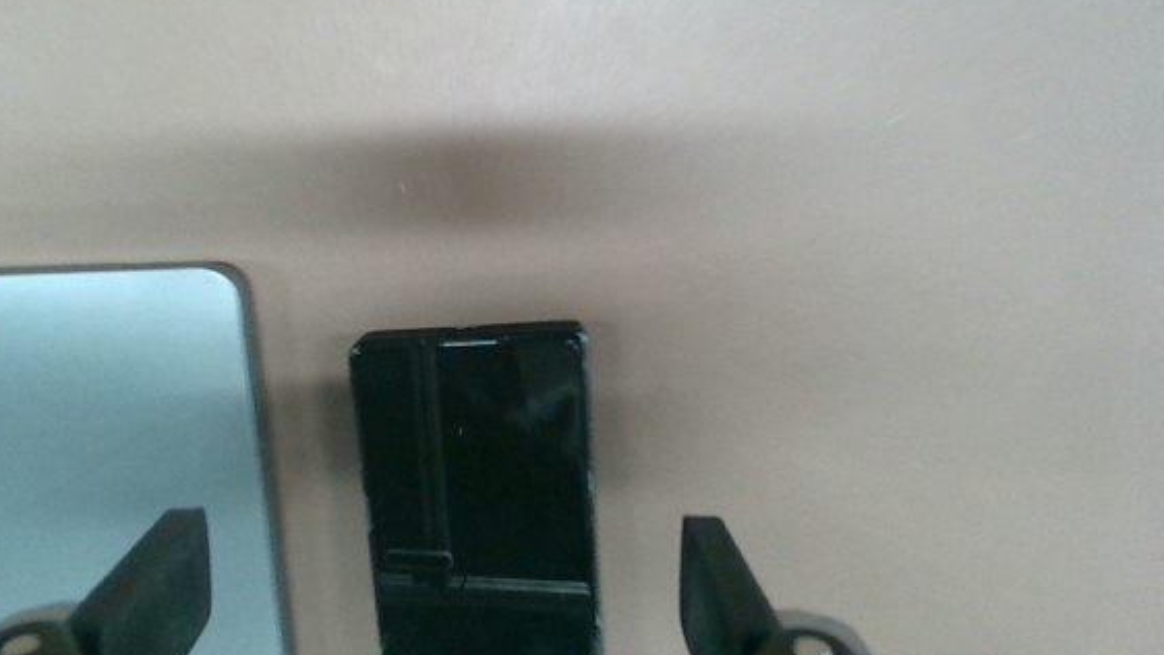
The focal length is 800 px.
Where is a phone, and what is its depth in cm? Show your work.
Pixel: (475, 510)
Edges: (369, 540), (592, 527)
Span in pixels = sqrt((592 - 369)^2 + (540 - 527)^2) = 223 px
Real span ≈ 6.9 cm
Distance = focal length * real span / span in pixels = 800 * 6.9 / 223 = 24.8 cm
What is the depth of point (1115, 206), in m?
0.230
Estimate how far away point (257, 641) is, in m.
0.260
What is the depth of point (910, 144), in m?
0.230
